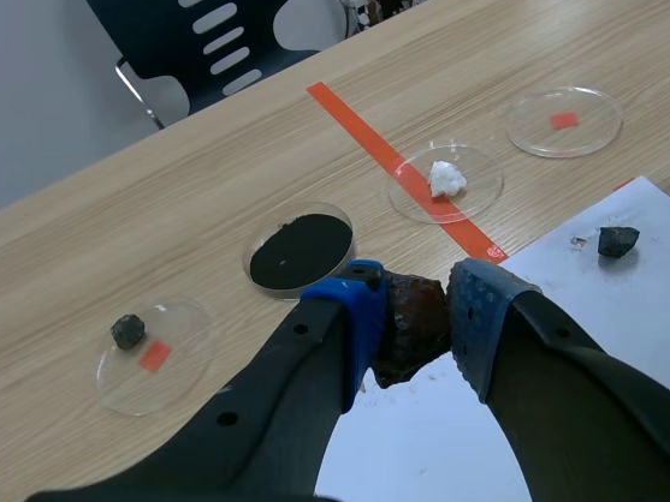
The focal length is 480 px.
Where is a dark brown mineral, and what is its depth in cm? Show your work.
Position in the image: (409, 336)
Opposite edges: (387, 329), (450, 338)
Size in pixels = √((450 - 387)² + (338 - 329)²) = 64 px
Real size ≈ 2.0 cm
Depth = focal length · real size / size in pixels = 480 · 2.0 / 64 = 15.0 cm
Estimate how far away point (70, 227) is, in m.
0.458
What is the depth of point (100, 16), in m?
0.897
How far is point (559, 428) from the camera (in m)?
0.096
